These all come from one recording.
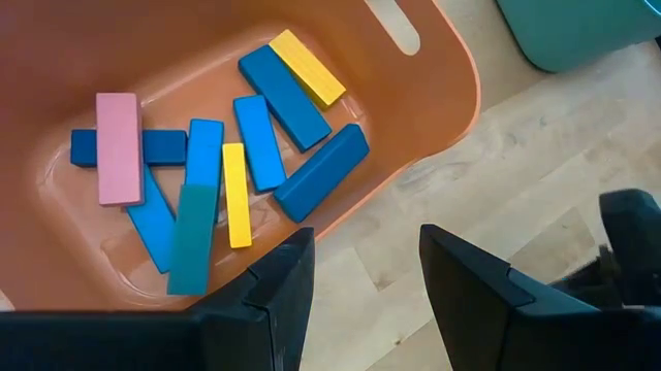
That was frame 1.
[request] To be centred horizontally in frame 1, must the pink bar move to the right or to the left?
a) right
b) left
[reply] a) right
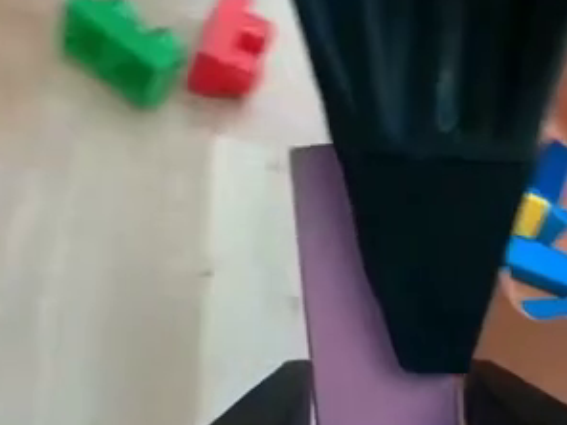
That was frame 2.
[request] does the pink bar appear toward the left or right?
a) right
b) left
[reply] a) right
